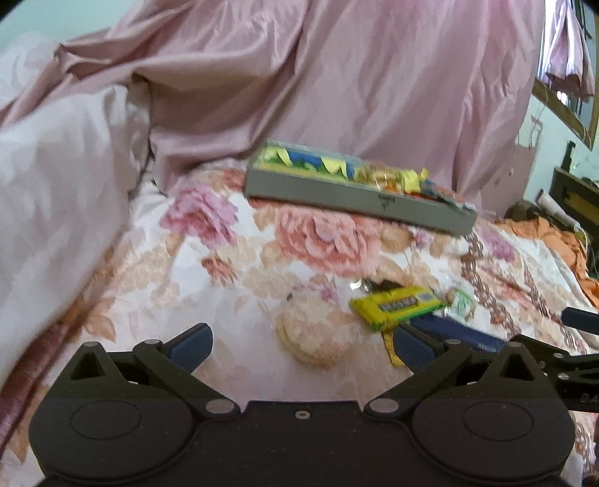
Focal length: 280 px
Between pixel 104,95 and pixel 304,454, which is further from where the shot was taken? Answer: pixel 104,95
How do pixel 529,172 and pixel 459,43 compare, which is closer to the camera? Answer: pixel 459,43
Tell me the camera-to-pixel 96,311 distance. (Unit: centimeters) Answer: 21.1
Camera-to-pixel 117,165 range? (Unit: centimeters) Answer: 25.0
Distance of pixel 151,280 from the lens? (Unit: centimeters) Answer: 27.4
